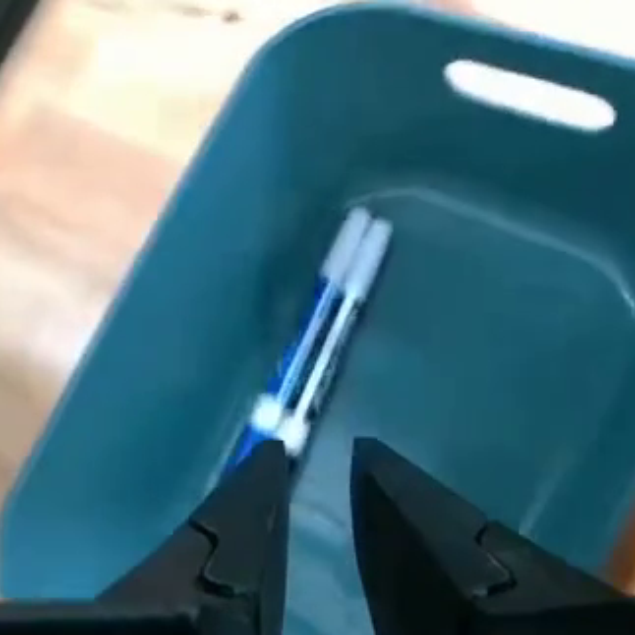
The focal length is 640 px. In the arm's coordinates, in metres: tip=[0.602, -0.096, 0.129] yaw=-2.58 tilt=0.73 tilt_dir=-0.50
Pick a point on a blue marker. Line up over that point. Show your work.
Blue marker: at (303, 346)
Going straight down, the gripper lands at: (431, 496)
Offset right in the image ≈ -0.039 m
Offset up in the image ≈ 0.053 m
Image right, in the arm's axes = (cos(yaw), sin(yaw)) = (cos(-2.58), sin(-2.58)) = (-0.846, -0.533)
Image up, in the arm's axes = (-sin(yaw), cos(yaw)) = (0.533, -0.846)
Move = offset right × image right + offset up × image up = -0.039 × (-0.846, -0.533) + 0.053 × (0.533, -0.846) = (0.061, -0.024) m
Goal = tip + move = (0.602, -0.096) + (0.061, -0.024) = (0.663, -0.120) m
Distance to move = √(0.061² + (-0.024)²) = 0.066 m
Lined up before the move (within 0.02 m)? 0.066 ≥ 0.02, so no
